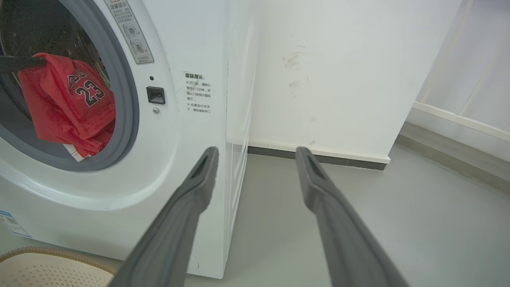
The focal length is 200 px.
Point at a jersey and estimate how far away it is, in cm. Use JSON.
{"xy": [67, 103], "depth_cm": 28.6}
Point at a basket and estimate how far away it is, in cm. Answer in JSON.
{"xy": [48, 267], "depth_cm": 39.4}
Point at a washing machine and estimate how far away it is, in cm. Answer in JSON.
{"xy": [187, 159], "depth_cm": 29.3}
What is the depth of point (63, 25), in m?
0.537
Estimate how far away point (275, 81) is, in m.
0.818
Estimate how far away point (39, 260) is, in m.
0.385
